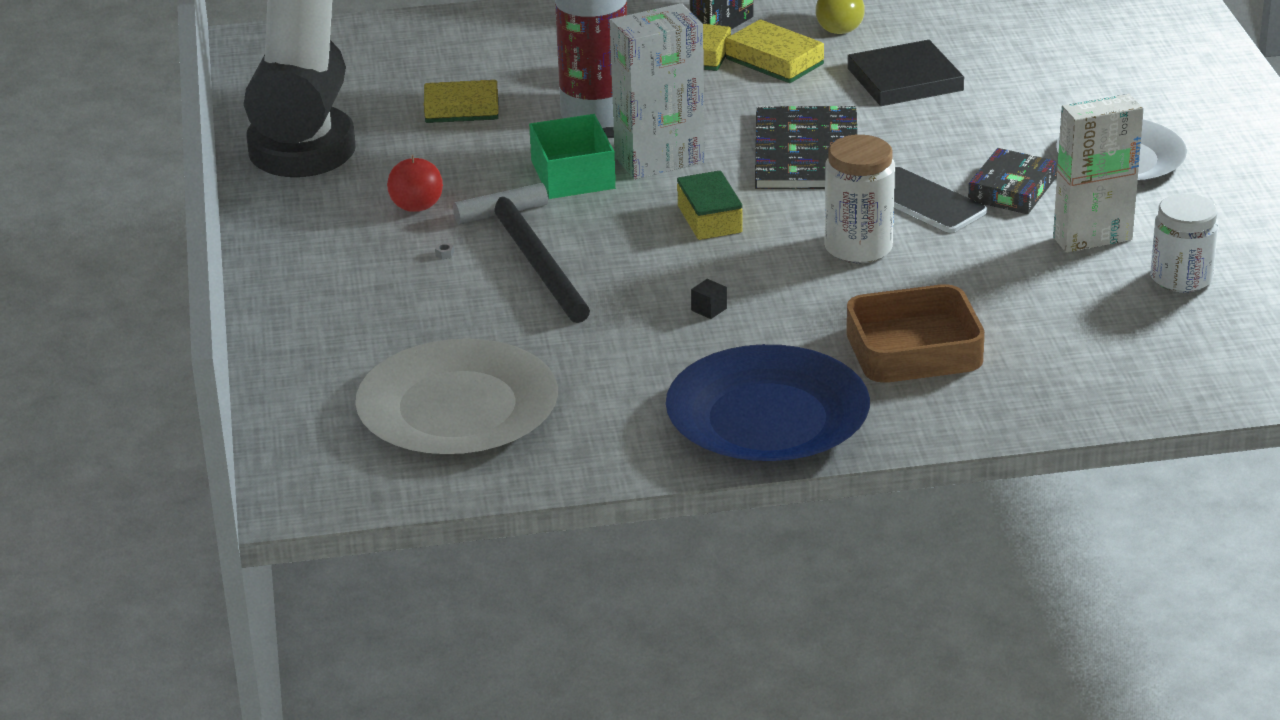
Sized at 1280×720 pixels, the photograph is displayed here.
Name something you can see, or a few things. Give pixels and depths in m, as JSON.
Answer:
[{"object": "cube", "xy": [709, 298], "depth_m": 3.072}, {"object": "box", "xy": [1097, 172], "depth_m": 3.133}]

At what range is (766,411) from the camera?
2928 mm

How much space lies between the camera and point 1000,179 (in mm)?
3273

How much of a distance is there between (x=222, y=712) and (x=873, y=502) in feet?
3.246

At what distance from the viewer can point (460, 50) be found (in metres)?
3.639

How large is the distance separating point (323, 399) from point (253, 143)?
0.523 m

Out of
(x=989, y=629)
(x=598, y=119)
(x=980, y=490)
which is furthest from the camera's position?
(x=980, y=490)

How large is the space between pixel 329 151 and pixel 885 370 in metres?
0.801

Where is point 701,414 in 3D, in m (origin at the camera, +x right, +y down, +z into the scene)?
(0.065, 0.058, 2.921)

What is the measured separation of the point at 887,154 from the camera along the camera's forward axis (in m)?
3.118

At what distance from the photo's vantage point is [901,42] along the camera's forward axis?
362.4 cm

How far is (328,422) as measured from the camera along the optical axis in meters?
2.940

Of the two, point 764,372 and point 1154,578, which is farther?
point 1154,578

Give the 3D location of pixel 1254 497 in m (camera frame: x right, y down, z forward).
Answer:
(0.886, 0.198, 3.991)

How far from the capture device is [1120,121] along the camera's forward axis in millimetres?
3104

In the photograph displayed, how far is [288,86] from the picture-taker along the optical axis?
3312 mm

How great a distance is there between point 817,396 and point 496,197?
535 millimetres

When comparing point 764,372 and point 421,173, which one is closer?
point 764,372
